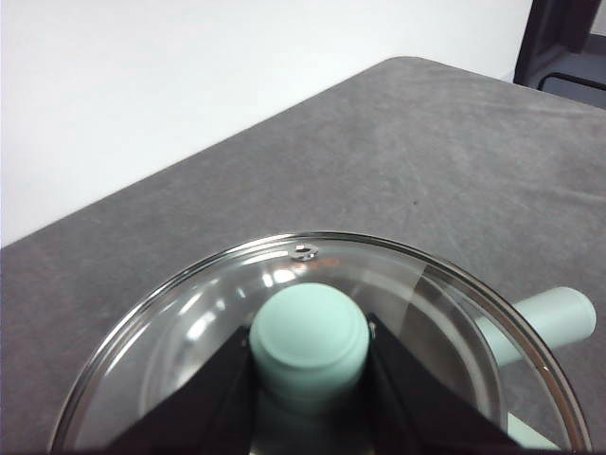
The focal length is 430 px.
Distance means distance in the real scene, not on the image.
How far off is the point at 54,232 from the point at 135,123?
154mm

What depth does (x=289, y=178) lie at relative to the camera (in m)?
0.54

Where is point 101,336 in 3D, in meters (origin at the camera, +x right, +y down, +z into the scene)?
(-0.182, 0.094, 0.377)

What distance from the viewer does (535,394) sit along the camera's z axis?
31.8cm

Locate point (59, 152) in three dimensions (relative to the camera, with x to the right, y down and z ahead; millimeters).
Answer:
(-272, -82, 468)

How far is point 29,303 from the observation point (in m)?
0.41

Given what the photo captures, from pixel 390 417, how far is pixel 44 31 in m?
0.48

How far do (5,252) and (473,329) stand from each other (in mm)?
486

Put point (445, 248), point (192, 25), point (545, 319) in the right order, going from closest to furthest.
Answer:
point (545, 319)
point (445, 248)
point (192, 25)

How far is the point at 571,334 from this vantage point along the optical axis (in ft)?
0.78

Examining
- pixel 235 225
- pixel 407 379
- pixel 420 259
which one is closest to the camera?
pixel 407 379

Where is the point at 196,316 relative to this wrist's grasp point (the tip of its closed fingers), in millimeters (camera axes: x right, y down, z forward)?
(-46, 9, 43)

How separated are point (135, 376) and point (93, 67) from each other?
0.41 metres

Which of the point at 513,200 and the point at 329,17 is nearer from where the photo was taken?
the point at 513,200

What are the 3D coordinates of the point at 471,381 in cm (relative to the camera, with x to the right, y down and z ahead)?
(6.1, 5.8, 16.3)

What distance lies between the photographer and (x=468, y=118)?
639 millimetres

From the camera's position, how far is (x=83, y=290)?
0.42 m

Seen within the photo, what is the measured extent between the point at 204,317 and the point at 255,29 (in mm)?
503

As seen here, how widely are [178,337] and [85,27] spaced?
1.310ft

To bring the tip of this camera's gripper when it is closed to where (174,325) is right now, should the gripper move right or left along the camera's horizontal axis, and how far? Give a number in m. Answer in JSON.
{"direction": "left", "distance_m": 0.054}

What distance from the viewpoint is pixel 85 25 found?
43.2 cm

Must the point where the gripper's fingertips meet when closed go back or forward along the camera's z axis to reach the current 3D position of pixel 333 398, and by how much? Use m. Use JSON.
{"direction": "back", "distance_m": 0.030}

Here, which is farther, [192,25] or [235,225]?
[192,25]

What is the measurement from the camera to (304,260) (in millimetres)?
192

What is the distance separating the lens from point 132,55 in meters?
0.48

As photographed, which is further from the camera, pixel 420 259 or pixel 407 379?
pixel 420 259

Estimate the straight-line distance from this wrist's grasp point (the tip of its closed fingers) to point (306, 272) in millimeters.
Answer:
57
